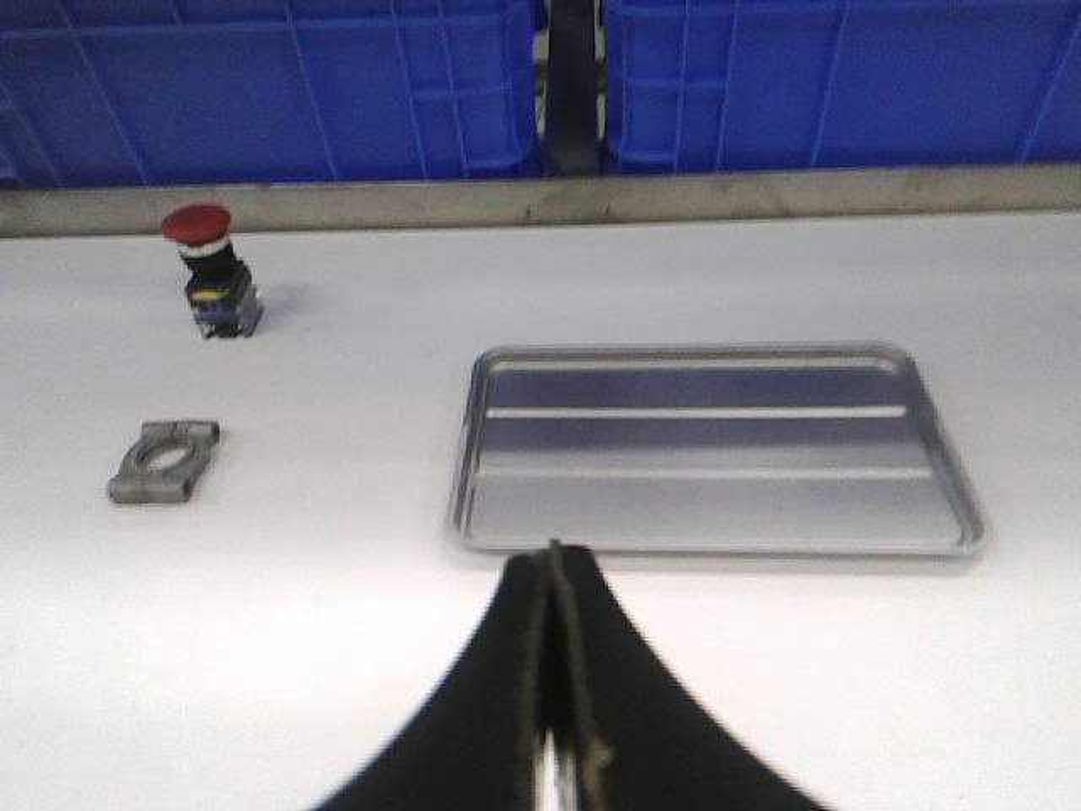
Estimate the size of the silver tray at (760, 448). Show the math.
Physical span ≈ 23.0 cm
Opposite edges: (462, 445), (950, 450)
Apparent span = √((950 - 462)² + (450 - 445)²) = 488 px
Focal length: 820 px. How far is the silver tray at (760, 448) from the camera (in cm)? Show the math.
Depth = focal length · physical span / apparent span = 820 · 23.0 / 488 = 38.6 cm
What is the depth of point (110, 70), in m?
0.53
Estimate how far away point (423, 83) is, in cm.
52.2
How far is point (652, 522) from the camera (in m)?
0.37
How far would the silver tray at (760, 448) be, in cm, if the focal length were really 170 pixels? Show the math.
Depth = focal length · physical span / apparent span = 170 · 23.0 / 488 = 8.0 cm
